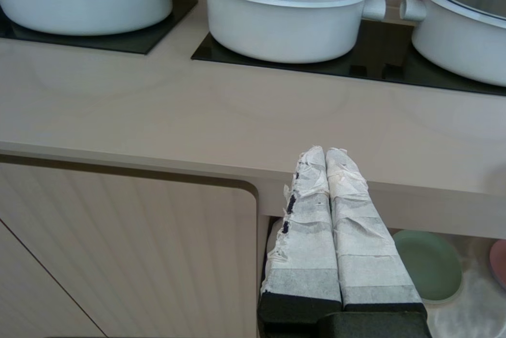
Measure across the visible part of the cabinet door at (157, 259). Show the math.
Actual size ~ 38.2 cm
Edge pixels: (26, 246), (255, 269)
Size in pixels = sqrt((255 - 26)**2 + (269 - 246)**2) = 230 px
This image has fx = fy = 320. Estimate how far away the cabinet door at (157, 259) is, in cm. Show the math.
Depth = focal length * actual size / size in pixels = 320 * 38.2 / 230 = 53.1 cm
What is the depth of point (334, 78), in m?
0.585
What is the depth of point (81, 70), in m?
0.515
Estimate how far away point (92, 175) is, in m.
0.405
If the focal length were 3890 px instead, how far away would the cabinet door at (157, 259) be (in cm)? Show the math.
Depth = focal length * actual size / size in pixels = 3890 * 38.2 / 230 = 646.1 cm
